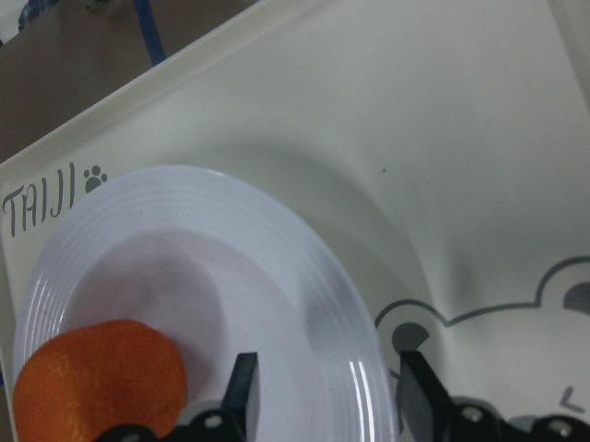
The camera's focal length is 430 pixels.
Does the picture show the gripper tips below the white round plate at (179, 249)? yes
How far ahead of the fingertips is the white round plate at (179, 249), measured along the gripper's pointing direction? 64 mm
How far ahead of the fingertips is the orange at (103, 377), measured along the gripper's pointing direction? 24 mm
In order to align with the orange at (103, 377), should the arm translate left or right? left
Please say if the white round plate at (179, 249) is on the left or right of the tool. left
